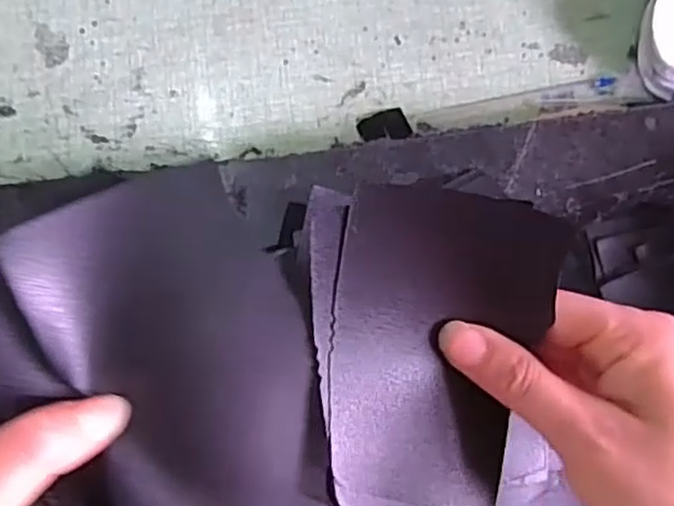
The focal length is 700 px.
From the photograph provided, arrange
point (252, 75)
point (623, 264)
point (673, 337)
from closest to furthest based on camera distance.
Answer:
point (673, 337) → point (623, 264) → point (252, 75)

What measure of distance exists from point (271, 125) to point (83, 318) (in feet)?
0.672

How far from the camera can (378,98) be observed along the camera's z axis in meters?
0.398

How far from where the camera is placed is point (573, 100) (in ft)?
1.323

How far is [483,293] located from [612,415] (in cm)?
5.5

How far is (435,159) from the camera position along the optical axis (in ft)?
1.199

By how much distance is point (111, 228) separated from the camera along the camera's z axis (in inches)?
8.32

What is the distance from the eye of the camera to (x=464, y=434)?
244 millimetres

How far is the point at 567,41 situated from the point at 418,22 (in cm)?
9.0

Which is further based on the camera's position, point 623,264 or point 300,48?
point 300,48

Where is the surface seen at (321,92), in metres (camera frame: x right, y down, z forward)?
(-0.008, -0.091, 0.396)

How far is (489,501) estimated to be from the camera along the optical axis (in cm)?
24.6

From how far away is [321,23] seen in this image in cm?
40.6

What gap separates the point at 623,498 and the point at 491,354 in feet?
0.192

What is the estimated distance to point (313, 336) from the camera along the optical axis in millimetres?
225

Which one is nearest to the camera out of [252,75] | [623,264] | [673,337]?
[673,337]

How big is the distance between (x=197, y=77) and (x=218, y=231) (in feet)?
0.660

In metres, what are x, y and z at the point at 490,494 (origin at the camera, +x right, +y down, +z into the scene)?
(0.055, 0.086, 0.246)

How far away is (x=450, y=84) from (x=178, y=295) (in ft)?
0.792

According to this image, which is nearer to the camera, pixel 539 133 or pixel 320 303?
pixel 320 303

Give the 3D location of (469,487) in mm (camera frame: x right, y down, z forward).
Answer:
(46, 82, 242)

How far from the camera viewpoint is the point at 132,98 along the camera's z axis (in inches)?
15.36

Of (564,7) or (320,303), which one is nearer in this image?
(320,303)
